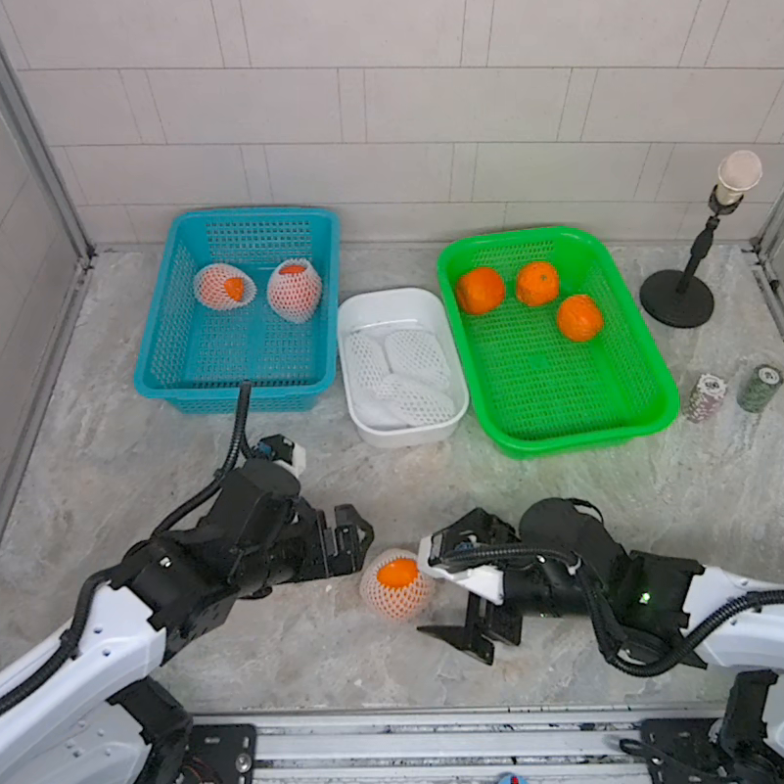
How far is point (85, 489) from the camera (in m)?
0.934
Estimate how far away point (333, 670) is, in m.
0.802
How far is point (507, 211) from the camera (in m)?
1.220
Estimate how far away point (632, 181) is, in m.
1.171
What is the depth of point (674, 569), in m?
0.607
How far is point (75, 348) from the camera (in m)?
1.081
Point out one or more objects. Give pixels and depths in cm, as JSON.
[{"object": "netted orange middle right", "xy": [537, 283], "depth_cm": 109.6}, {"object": "netted orange near right", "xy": [481, 290], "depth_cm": 108.1}, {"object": "black stand with bulb", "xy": [682, 299], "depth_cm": 113.4}, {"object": "netted orange back right", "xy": [294, 287], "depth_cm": 106.5}, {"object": "netted orange back left", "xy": [224, 280], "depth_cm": 107.6}]
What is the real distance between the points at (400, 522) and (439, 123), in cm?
57.7
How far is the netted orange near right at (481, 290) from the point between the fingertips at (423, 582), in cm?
45.8
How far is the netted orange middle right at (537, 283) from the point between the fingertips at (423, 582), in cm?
50.1
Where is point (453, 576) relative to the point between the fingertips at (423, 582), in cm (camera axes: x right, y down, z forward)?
2.4, -4.5, -9.9
